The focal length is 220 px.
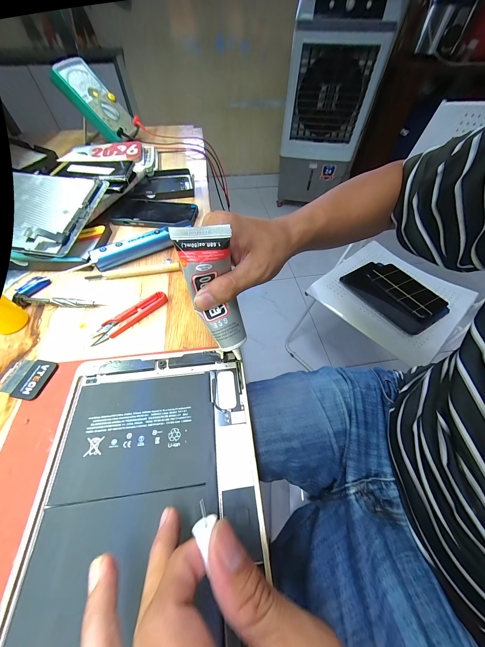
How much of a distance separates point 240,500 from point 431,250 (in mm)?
363

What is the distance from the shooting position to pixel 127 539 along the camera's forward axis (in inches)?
6.03

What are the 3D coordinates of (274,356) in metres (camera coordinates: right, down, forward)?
(0.152, 0.157, 1.041)

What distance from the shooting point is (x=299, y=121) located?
132.8cm

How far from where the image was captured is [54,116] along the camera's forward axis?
1282mm

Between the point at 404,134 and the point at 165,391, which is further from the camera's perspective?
the point at 404,134

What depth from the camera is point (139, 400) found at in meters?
0.211

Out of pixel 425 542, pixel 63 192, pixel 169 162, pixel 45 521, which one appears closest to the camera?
pixel 45 521

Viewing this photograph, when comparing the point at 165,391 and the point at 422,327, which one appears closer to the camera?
the point at 165,391

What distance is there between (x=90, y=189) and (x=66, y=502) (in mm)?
435

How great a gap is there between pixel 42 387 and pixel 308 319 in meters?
1.025

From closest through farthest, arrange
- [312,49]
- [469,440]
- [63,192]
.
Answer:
1. [469,440]
2. [63,192]
3. [312,49]

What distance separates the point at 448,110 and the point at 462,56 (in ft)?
4.707

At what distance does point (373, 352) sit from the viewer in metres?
1.053

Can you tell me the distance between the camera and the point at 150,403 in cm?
20.9

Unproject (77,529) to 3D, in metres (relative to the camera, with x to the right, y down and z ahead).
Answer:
(-0.118, 0.147, 0.158)

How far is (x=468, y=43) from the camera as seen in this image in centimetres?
124.2

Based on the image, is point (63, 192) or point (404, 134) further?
point (404, 134)

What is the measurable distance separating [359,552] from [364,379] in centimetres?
22.0

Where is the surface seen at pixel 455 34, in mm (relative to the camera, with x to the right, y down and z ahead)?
(1114, -1510, 1157)

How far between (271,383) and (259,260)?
241mm

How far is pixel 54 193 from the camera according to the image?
14.46 inches

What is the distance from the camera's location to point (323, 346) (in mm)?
1096
